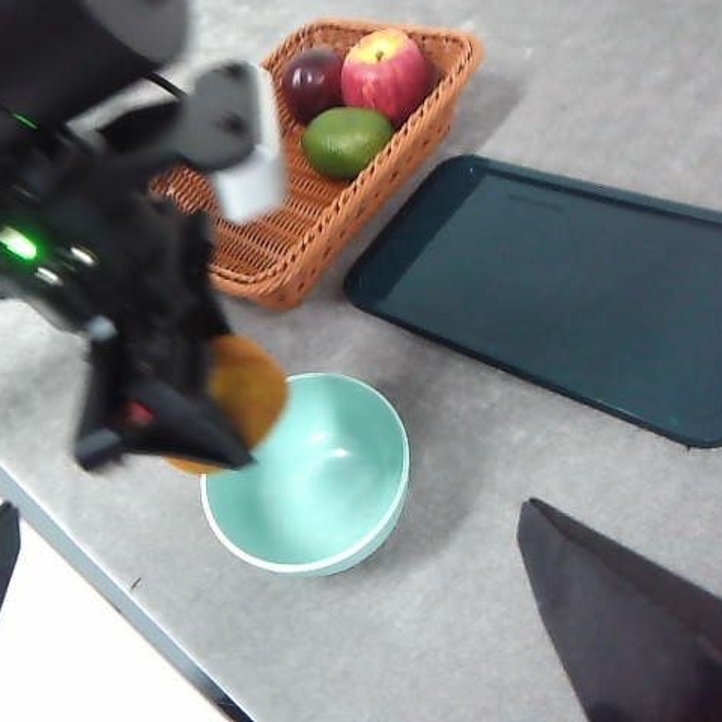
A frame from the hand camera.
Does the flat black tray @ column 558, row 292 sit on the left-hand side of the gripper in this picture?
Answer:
No.
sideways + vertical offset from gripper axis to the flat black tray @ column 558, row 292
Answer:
Shift 0.188 meters right and 0.048 meters down.
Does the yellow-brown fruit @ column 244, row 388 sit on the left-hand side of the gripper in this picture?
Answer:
Yes.
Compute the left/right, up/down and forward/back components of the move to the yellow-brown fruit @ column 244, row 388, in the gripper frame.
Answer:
Move the gripper 0.012 meters left, 0.049 meters down and 0.172 meters forward.
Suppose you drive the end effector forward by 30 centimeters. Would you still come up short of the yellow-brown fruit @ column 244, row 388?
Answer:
No.
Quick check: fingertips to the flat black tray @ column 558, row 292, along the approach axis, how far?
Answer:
Close to 0.324 meters.
